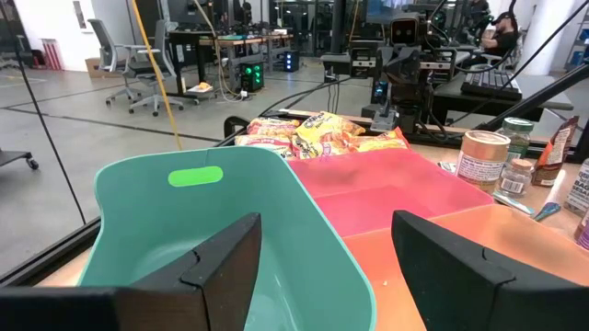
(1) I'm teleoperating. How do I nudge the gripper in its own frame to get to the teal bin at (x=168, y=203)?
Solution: 16.0 cm to the left, then 10.1 cm down, then 21.3 cm forward.
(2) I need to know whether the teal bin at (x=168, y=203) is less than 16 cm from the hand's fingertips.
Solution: No.
